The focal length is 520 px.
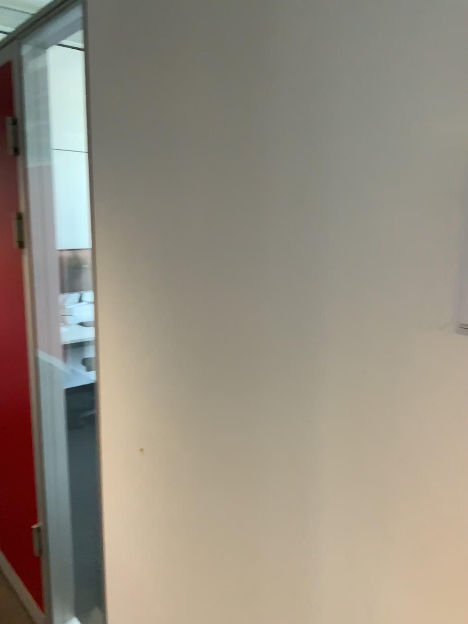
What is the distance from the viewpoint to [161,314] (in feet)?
3.74

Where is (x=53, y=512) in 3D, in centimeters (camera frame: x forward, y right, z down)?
(189, -65, 75)

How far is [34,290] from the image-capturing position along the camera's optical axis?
182 centimetres

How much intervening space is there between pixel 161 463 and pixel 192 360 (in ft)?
1.01

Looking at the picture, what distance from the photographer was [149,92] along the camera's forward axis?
3.62 ft

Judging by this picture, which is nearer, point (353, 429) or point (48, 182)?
point (353, 429)

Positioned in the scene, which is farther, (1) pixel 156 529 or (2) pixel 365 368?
(1) pixel 156 529

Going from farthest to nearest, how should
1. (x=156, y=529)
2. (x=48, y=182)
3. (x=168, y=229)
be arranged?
(x=48, y=182), (x=156, y=529), (x=168, y=229)

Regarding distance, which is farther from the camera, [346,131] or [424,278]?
[346,131]

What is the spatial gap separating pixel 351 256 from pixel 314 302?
10 cm

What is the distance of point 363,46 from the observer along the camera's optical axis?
70 cm

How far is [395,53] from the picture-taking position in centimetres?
67

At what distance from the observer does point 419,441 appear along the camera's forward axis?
69 centimetres

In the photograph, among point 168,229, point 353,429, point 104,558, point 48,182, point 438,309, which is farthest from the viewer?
point 48,182

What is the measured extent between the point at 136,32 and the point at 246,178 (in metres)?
0.49

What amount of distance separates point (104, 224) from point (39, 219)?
1.90ft

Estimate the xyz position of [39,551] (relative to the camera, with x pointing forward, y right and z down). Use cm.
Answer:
(203, -76, 96)

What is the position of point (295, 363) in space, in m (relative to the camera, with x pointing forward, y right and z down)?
(0.85, 0.10, 0.10)

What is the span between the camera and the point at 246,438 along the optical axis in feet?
3.17

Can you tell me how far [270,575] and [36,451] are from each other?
1.28 m

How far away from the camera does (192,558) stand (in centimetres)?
117

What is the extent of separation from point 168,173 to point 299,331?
463 millimetres

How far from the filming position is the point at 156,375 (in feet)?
3.90
